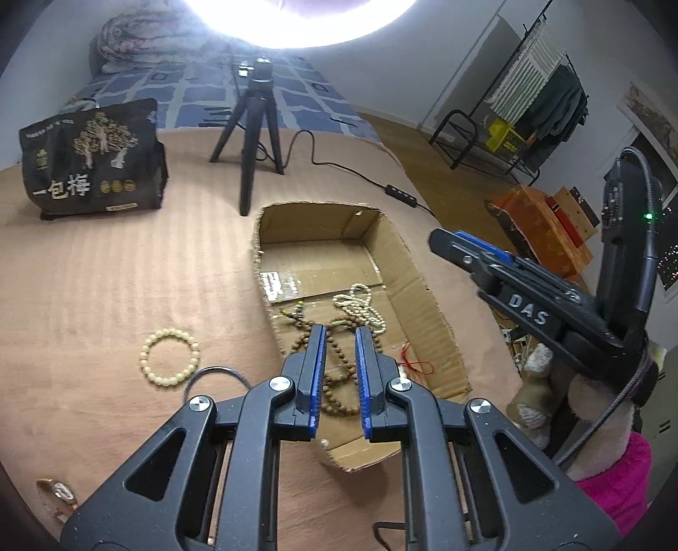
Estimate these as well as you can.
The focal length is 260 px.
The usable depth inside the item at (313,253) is 2 inches.
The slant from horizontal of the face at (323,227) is 80°.
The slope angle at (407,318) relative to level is 79°.
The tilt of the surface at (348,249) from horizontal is 1°.
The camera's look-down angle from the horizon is 50°.
